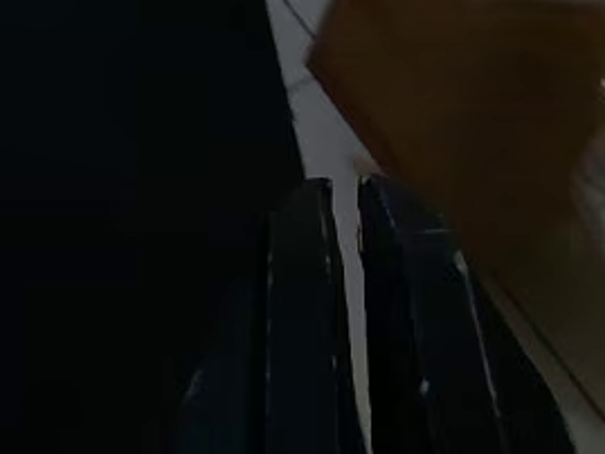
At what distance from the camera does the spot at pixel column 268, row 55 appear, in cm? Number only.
73.7

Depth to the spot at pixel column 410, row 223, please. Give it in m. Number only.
0.092

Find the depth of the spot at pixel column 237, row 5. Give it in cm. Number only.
74.8

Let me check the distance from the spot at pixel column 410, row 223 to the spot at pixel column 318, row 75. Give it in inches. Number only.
23.2

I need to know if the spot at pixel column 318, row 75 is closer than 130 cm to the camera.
Yep.

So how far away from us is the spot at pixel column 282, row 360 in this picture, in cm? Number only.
7.6

